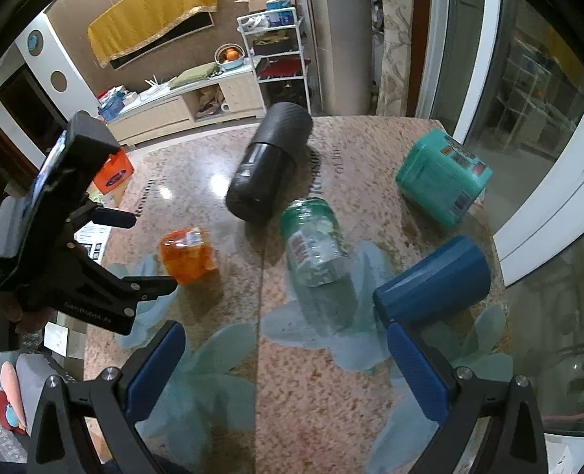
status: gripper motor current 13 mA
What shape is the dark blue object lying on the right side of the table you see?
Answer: It is roughly cylindrical.
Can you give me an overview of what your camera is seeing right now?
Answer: I'm looking down at a speckled stone-like tabletop with several containers on it, in black, green, teal, blue and orange. Dark gripper fingers show at the bottom of the view, and another dark robotic device reaches in from the left. Behind the table there are a low cabinet, a white shelf rack and glass-panelled doors.
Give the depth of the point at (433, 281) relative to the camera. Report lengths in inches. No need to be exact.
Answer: approximately 8 in
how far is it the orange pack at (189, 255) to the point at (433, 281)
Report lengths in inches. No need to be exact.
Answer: approximately 10 in
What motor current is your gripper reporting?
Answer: 13 mA
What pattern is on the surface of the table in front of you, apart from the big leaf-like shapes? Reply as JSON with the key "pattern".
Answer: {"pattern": "speckled"}
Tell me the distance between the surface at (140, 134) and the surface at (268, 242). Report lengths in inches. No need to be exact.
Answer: approximately 86 in
